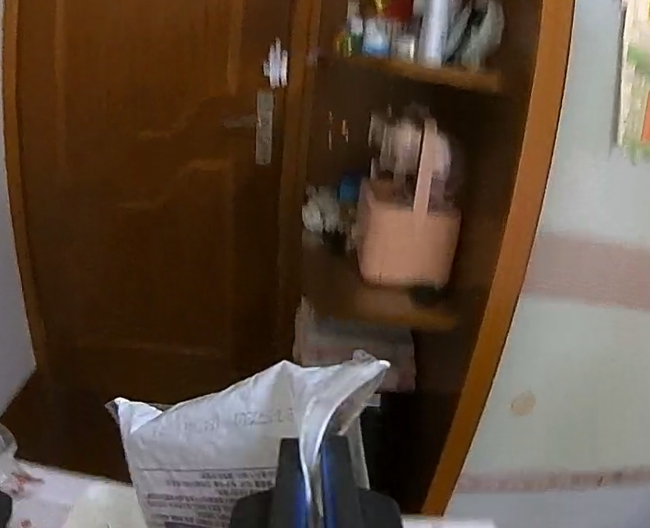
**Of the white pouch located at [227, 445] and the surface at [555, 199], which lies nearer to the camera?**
the white pouch located at [227, 445]

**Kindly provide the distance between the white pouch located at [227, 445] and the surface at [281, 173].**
about 1241 mm

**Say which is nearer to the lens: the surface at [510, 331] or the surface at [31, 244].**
the surface at [510, 331]

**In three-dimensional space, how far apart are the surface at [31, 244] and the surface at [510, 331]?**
about 1401 mm

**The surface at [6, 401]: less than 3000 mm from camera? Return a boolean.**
true

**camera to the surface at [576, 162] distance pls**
about 703 mm

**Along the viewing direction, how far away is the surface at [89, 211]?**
about 1382 mm

